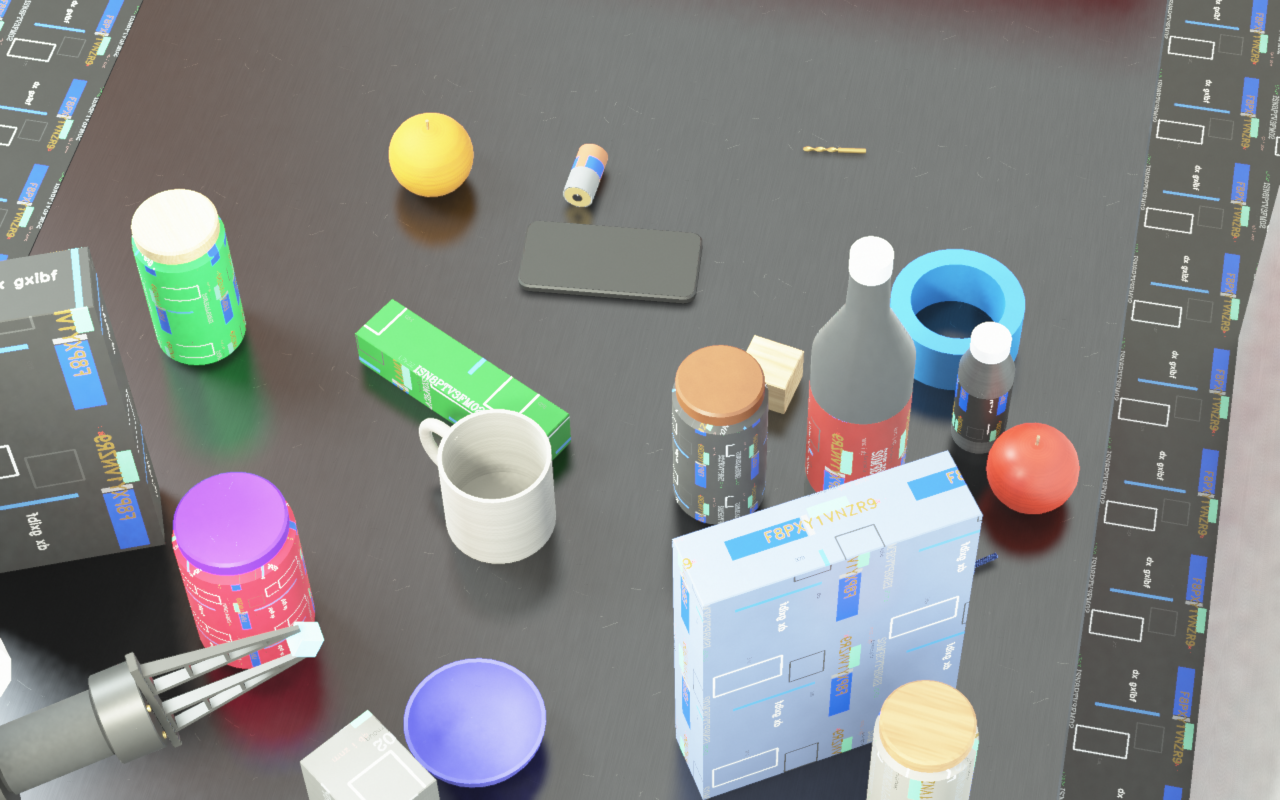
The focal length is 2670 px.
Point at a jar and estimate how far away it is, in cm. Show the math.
Position in the image: (923, 744)
Edge pixels: (873, 737), (977, 748)
Apparent size = sqrt((977 - 873)^2 + (748 - 737)^2) = 105 px
True size ≈ 7.1 cm
Depth = focal length * true size / apparent size = 2670 * 7.1 / 105 = 180.5 cm
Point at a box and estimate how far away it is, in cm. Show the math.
Position in the image: (450, 373)
Edge pixels: (444, 416), (481, 358)
Apparent size = sqrt((481 - 444)^2 + (416 - 358)^2) = 69 px
True size ≈ 5.5 cm
Depth = focal length * true size / apparent size = 2670 * 5.5 / 69 = 212.8 cm
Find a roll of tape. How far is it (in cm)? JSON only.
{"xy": [959, 285], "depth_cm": 218.6}
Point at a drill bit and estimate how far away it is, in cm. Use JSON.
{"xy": [834, 150], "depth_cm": 229.9}
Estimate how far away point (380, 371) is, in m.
2.163
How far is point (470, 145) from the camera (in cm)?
225.6
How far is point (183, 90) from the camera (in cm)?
235.7
